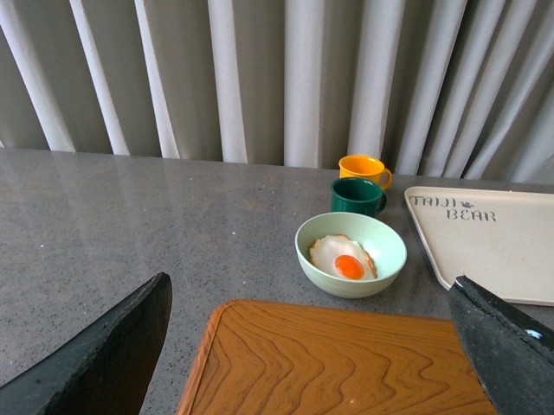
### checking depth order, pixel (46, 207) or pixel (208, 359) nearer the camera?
Pixel (208, 359).

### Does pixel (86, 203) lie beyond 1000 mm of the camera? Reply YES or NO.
NO.

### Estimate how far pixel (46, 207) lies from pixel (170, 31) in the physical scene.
360 mm.

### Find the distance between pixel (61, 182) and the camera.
642 mm.

